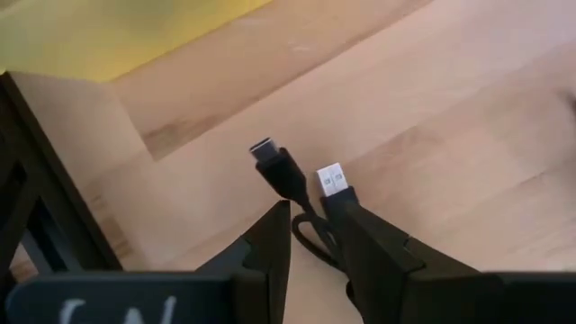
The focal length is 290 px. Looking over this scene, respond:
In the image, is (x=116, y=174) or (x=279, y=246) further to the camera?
(x=116, y=174)

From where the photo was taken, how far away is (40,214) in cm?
13.1

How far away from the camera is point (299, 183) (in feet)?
0.371

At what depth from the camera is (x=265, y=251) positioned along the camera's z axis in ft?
0.221

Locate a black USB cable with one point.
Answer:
[286,173]

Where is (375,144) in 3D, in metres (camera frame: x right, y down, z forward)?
(0.040, -0.009, 0.137)

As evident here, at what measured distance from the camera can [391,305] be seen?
6.5 cm

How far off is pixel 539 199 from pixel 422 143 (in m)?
0.060

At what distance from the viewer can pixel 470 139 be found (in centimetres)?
13.4

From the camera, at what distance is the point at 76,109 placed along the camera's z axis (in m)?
0.147

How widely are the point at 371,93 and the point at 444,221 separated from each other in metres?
0.070

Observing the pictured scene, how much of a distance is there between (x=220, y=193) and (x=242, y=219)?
1.6cm

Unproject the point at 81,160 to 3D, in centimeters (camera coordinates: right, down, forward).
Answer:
(-10.7, -0.2, 14.8)

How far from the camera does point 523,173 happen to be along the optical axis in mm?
133

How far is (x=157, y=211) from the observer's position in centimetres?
14.8

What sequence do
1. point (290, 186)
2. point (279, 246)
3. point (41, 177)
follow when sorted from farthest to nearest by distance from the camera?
point (41, 177) → point (290, 186) → point (279, 246)

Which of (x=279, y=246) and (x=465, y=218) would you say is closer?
(x=279, y=246)
